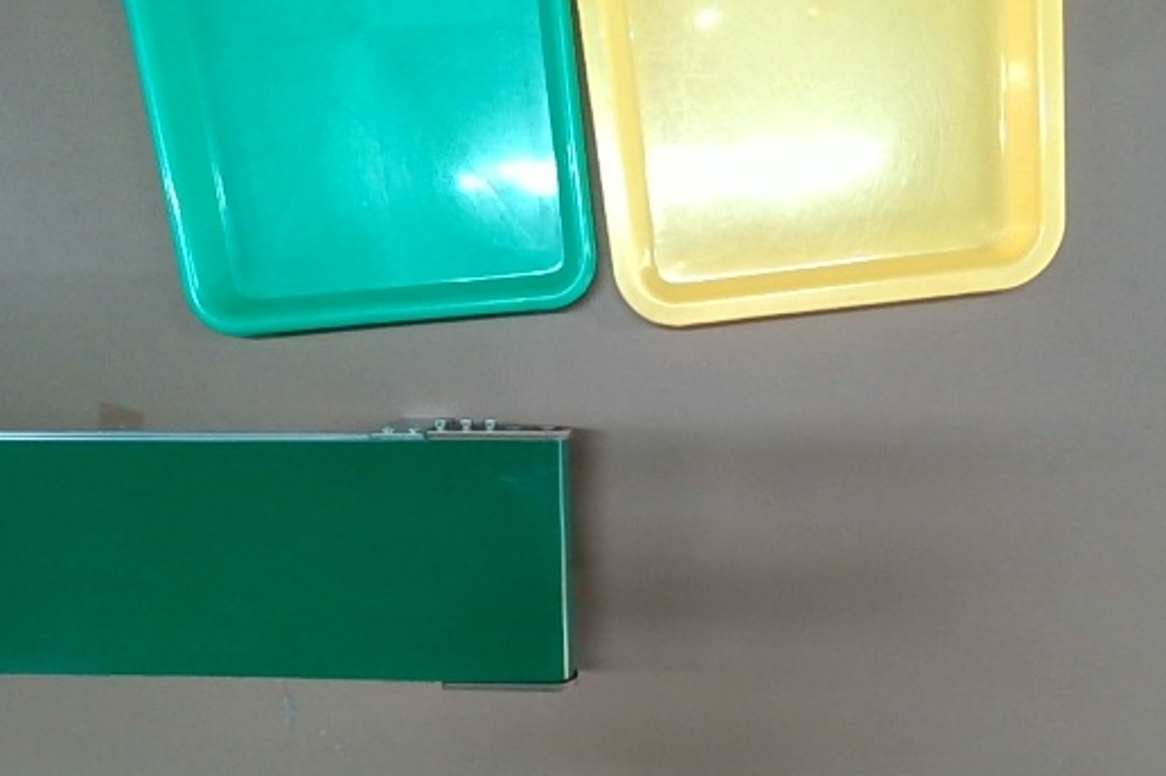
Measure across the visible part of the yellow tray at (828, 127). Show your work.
Real size ≈ 26.9 cm
Opposite edges: (596, 140), (1063, 134)
Apparent size = √((1063 − 596)² + (140 − 134)²) = 467 px
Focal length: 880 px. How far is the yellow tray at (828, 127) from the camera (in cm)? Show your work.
Depth = focal length × real size ÷ apparent size = 880 × 26.9 ÷ 467 = 50.7 cm
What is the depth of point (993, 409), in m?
0.555
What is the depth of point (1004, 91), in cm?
50.9
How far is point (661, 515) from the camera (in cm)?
57.7
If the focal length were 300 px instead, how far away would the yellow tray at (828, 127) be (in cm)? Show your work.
Depth = focal length × real size ÷ apparent size = 300 × 26.9 ÷ 467 = 17.3 cm
